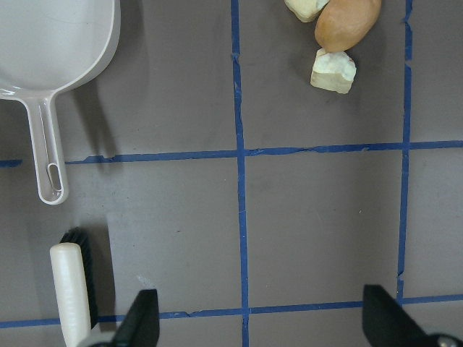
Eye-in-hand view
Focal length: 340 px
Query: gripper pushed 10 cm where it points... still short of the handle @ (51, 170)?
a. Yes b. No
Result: a.
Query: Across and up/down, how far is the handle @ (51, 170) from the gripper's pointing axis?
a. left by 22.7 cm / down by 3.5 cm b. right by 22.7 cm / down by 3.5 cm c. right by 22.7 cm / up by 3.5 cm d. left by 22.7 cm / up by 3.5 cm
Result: d.
